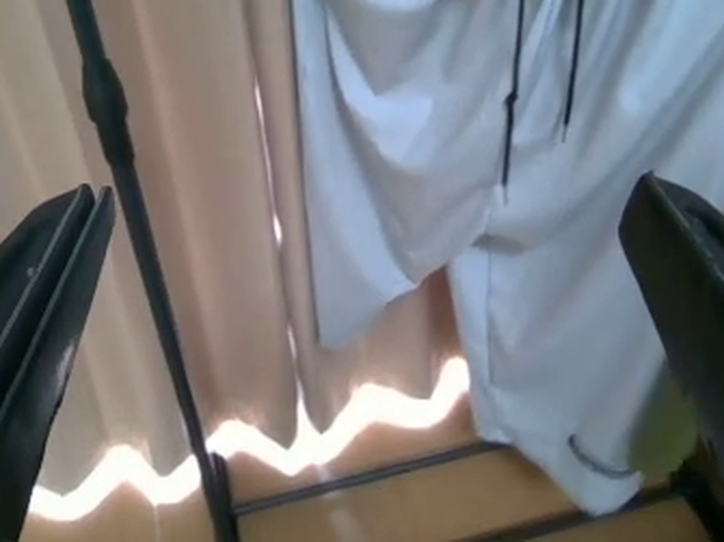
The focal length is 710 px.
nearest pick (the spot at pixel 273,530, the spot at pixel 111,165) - the spot at pixel 111,165
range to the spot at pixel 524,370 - 66.2 centimeters
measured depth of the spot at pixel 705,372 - 12.0 centimeters
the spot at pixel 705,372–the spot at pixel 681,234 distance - 2.3 centimeters
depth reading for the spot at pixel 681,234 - 12.4 centimeters
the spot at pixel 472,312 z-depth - 66.8 centimeters
